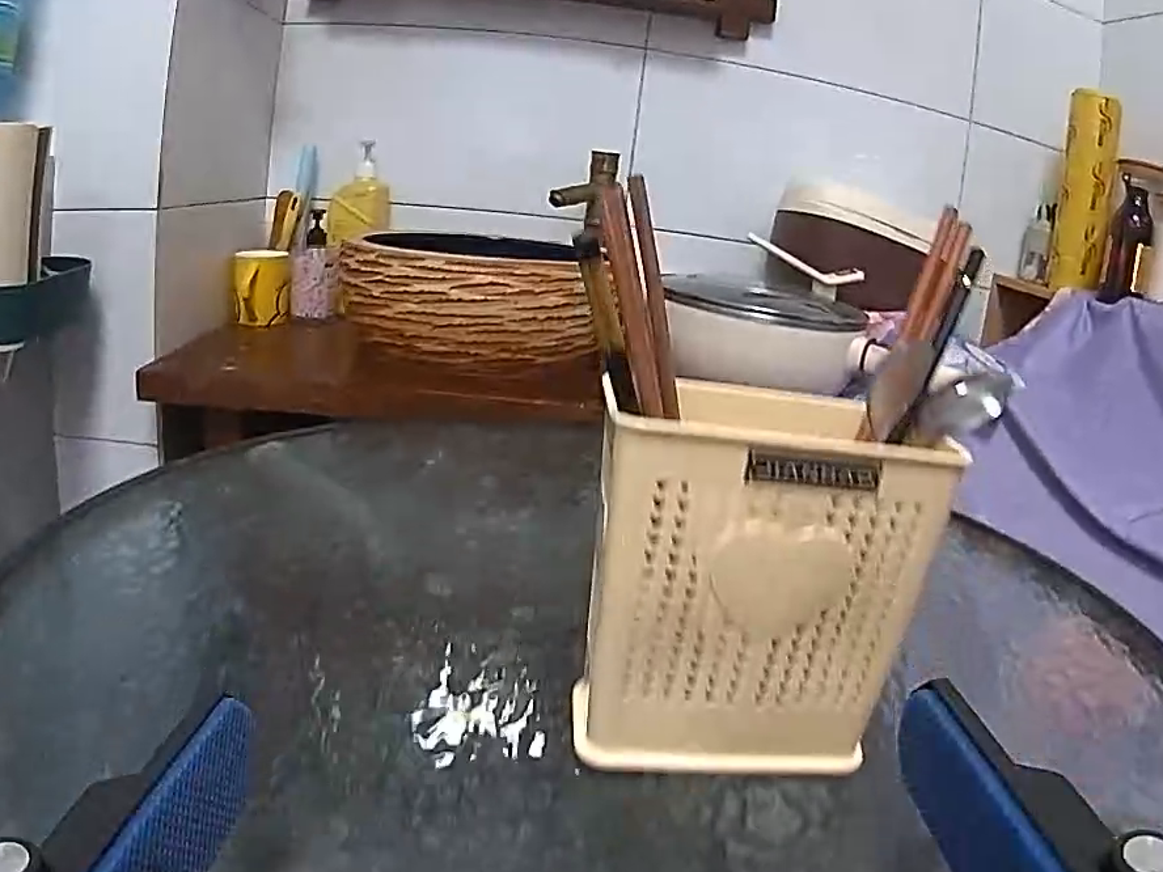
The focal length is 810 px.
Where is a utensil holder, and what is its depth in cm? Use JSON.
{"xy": [766, 546], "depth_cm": 29.2}
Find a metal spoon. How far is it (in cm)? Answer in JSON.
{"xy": [971, 403], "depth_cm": 30.9}
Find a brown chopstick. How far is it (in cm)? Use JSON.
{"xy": [658, 309], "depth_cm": 32.8}
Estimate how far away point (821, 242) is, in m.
1.066
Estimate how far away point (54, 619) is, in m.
0.365
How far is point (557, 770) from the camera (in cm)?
32.7
